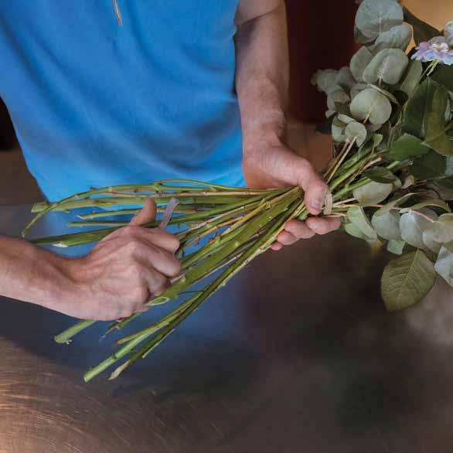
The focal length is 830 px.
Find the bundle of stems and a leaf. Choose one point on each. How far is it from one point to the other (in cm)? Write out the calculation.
Bundle of stems: at (195, 226), depth: about 83.5 cm
Leaf: at (407, 280), depth: about 81.7 cm
Gap in the image plane: about 21.6 cm
Depth gap = 83.5 - 81.7 = 1.8 cm
Distance = sqrt(gap in the image plane^2 + depth gap^2) = sqrt(21.6^2 + 1.8^2) = 21.7 cm
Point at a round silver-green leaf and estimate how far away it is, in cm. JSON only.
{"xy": [386, 66], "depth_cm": 82.3}
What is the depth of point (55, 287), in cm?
73.7
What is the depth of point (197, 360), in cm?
87.9
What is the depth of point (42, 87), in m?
0.92
